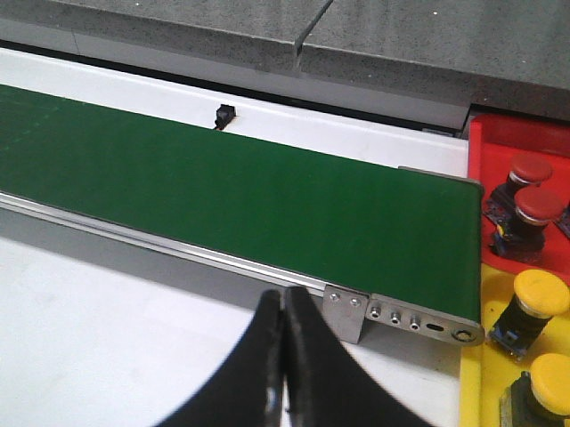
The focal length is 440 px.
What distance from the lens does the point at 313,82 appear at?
589 mm

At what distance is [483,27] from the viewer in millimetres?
592

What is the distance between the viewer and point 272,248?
348mm

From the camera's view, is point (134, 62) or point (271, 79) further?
point (134, 62)

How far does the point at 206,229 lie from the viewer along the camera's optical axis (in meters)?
0.362

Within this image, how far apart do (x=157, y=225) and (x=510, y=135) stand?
1.437ft

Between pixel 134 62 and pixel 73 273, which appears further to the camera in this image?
pixel 134 62

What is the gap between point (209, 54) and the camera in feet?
1.968

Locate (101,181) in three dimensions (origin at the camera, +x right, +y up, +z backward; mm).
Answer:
(-164, 19, -401)

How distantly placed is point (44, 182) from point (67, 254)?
75mm

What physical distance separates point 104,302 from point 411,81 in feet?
1.368

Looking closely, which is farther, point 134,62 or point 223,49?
point 134,62

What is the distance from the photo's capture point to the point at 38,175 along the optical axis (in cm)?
40.7

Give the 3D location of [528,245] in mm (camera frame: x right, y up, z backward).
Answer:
(221, -38, -397)

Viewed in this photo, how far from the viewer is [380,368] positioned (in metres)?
0.353

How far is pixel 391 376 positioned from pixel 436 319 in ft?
0.235

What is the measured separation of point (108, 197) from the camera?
387mm
